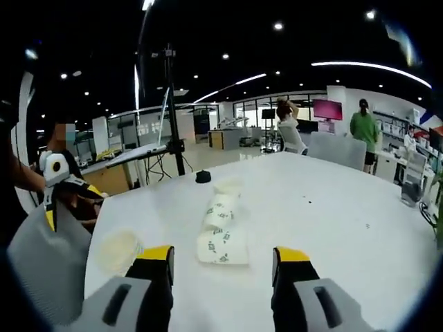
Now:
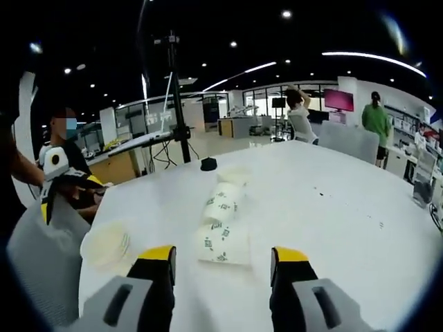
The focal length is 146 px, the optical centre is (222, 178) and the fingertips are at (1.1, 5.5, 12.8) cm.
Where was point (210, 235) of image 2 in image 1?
[212, 239]
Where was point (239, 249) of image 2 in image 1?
[239, 251]
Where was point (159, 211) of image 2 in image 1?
[160, 220]
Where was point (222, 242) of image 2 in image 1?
[224, 244]
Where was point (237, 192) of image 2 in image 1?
[233, 202]
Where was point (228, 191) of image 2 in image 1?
[225, 202]
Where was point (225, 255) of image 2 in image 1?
[227, 256]
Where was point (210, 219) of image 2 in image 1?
[211, 226]
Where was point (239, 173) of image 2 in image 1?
[234, 185]
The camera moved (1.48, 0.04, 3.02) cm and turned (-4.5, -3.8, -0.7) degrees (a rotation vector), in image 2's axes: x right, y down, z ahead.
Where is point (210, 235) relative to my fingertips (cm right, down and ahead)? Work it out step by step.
Same point in image 1: (212, 239)
Lens distortion: too large to triangulate
Depth: about 18.3 cm
Right of the camera: about -1.6 cm
Down from the camera: about 7.6 cm
Offset = (right, down, depth) - fingertips = (-1.6, 7.6, 18.3) - (1.1, 5.5, 12.8) = (-2.7, 2.1, 5.5) cm
Between the fingers? no
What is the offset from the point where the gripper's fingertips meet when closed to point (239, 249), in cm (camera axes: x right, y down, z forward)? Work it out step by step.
Same point in image 1: (239, 251)
Lens distortion: too large to triangulate
Depth: about 16.2 cm
Right of the camera: about 2.1 cm
Down from the camera: about 8.7 cm
Offset = (right, down, depth) - fingertips = (2.1, 8.7, 16.2) - (1.1, 5.5, 12.8) = (1.0, 3.2, 3.4) cm
Between the fingers? no
